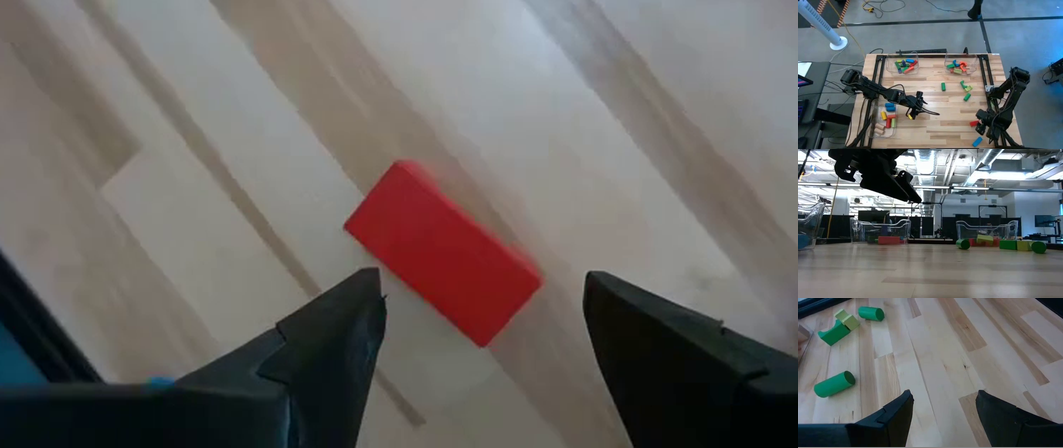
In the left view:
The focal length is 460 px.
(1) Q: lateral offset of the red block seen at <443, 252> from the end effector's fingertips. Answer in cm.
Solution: left: 1
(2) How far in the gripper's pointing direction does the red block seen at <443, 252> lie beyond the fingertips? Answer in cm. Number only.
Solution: 3
